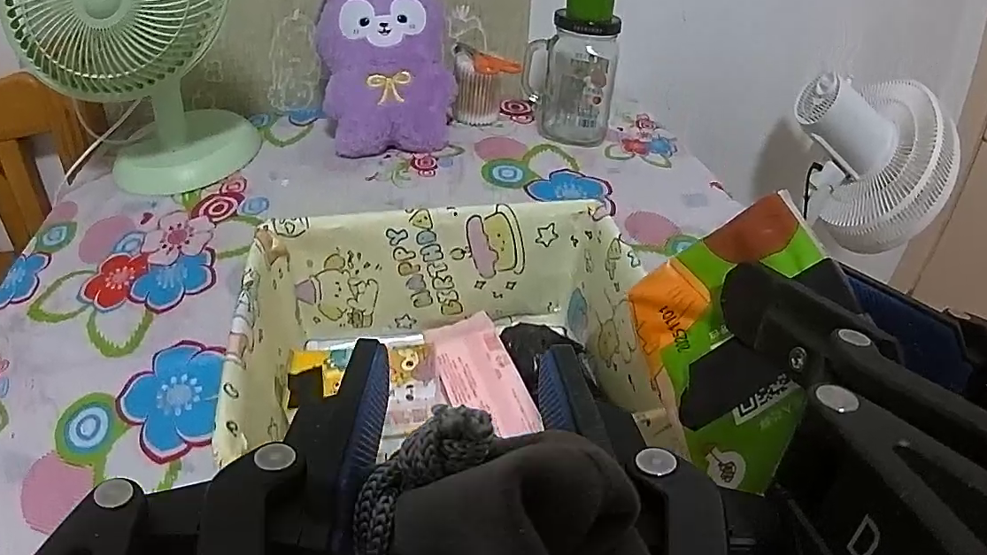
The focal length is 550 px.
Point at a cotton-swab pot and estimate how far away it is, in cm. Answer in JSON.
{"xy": [477, 93], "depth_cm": 60.0}
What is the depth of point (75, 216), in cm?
44.5
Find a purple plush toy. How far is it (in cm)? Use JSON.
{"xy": [380, 57], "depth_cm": 52.3}
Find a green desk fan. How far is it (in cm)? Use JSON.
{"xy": [119, 13], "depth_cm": 34.6}
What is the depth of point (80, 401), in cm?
27.6
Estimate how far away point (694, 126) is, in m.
0.77
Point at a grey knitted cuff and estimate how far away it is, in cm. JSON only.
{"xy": [454, 437], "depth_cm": 7.7}
